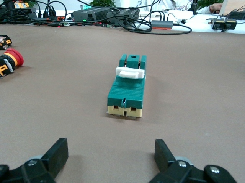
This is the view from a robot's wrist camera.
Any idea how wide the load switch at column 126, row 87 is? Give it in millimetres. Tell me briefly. Roughly 44 mm.
